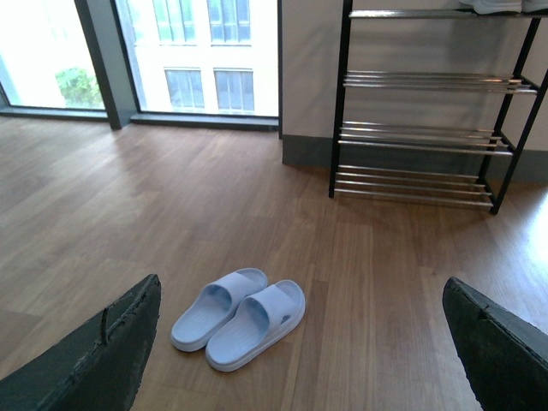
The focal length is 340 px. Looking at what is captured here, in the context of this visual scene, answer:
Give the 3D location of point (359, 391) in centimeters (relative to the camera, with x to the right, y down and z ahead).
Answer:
(15.0, 32.1, 59.7)

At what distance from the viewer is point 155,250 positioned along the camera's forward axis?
0.91 metres

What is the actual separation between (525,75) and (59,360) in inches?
51.06

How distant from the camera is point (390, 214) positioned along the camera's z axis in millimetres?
1043

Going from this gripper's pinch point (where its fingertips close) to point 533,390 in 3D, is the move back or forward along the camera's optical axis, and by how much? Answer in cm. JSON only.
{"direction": "back", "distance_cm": 3.2}

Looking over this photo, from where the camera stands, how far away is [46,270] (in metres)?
0.86

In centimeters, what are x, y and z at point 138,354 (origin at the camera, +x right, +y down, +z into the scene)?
(-3.4, 3.6, 8.5)

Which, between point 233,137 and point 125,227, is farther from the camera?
point 233,137

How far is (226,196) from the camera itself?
114.8cm

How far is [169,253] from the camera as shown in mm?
898

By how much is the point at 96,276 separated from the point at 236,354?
1.442 feet

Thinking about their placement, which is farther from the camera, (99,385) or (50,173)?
(50,173)

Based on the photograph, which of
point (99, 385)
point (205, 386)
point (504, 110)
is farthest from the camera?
point (504, 110)

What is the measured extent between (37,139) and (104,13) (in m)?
0.68

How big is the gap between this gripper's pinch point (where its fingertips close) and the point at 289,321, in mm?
624

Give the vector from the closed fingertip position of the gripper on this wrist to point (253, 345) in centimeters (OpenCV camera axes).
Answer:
(-4.8, 23.4, 54.1)

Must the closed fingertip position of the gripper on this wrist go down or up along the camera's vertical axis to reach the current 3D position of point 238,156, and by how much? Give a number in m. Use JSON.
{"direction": "up", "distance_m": 0.245}

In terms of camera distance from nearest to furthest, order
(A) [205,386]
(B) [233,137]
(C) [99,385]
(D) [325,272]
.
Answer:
(C) [99,385]
(A) [205,386]
(D) [325,272]
(B) [233,137]

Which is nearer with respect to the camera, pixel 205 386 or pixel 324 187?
pixel 205 386

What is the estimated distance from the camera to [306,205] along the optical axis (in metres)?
1.09

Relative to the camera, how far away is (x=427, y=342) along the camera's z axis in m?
0.67

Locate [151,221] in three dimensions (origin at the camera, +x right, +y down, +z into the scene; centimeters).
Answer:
(-37.2, 3.6, 102.9)

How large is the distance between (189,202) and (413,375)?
799 mm

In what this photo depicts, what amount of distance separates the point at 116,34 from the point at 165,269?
1.39m

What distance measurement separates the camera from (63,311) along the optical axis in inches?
29.80

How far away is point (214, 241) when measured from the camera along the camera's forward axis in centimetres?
93.6

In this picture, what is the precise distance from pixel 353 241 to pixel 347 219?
0.11m
